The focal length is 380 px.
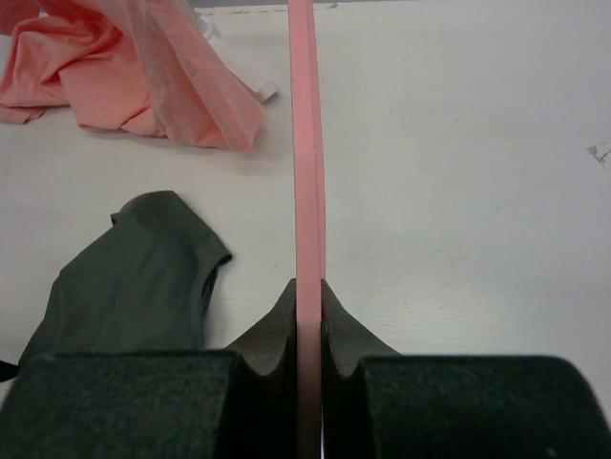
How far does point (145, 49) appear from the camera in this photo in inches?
14.87

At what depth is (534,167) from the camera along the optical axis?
443mm

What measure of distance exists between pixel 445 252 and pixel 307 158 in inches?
13.97

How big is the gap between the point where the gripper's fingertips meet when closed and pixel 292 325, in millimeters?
53

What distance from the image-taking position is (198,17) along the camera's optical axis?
22.28 inches

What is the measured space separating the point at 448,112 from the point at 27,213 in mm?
607

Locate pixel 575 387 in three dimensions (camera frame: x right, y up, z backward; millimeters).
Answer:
(23, -13, -32)

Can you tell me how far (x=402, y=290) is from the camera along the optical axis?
0.419 metres

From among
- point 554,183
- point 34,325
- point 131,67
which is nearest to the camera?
point 554,183

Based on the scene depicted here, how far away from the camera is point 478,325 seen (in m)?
0.393

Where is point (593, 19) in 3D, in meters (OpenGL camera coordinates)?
(0.377, 0.290, -0.501)

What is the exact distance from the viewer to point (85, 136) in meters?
0.571

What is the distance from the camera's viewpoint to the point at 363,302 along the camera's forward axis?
421 millimetres

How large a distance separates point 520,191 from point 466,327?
0.174 metres

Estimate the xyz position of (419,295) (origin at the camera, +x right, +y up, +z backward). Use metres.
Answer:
(0.117, -0.067, -0.414)

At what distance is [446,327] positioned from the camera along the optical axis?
39.8 cm

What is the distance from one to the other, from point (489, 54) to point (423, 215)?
25.7 centimetres

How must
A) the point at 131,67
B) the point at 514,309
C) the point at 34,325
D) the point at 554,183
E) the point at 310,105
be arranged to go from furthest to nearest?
the point at 131,67
the point at 34,325
the point at 554,183
the point at 514,309
the point at 310,105

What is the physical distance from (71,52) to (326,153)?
42.4 cm

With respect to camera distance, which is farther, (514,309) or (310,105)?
(514,309)

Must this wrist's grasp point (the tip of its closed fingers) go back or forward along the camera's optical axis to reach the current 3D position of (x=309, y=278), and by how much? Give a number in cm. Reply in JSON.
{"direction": "back", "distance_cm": 4.7}

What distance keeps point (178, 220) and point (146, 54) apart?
0.603 ft

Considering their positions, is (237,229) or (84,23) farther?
(84,23)

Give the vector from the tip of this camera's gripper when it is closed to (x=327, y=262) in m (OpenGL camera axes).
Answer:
(0.019, -0.014, -0.294)

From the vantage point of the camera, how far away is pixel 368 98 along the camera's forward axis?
514mm

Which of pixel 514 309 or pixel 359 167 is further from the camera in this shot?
pixel 359 167

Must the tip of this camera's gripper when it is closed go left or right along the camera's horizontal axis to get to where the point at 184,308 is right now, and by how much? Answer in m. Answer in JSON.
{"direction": "left", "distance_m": 0.134}
